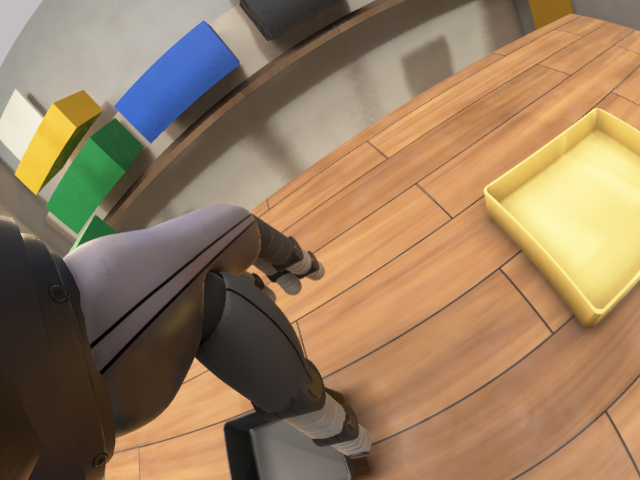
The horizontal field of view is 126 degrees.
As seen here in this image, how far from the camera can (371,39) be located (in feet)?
5.432

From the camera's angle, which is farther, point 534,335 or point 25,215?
point 25,215

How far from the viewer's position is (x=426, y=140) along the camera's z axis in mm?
484

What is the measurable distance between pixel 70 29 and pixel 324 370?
97.76 inches

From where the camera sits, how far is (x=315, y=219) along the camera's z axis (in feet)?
1.700

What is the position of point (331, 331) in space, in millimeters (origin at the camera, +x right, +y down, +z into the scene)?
(15, 118, 361)

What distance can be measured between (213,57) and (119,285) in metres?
1.475

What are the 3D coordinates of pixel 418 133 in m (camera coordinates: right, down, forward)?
(0.188, -0.204, 0.508)

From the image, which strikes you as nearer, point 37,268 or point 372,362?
point 37,268

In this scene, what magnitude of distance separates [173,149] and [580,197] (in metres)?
1.675

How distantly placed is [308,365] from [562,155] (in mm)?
430

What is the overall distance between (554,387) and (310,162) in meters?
2.117

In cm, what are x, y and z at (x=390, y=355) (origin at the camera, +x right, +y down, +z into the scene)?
(7.9, 12.9, 30.0)

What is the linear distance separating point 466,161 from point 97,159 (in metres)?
1.704

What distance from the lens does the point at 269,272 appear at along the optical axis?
193mm

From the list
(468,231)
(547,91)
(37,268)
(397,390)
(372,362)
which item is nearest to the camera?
(37,268)

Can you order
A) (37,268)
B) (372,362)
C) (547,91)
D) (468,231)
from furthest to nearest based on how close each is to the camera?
(547,91)
(468,231)
(372,362)
(37,268)

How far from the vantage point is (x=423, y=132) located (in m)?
0.502

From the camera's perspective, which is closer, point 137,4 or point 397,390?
point 397,390

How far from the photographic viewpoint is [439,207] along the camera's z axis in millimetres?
383

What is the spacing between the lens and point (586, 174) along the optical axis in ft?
0.864

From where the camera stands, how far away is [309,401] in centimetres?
8.6

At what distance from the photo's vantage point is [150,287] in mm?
53
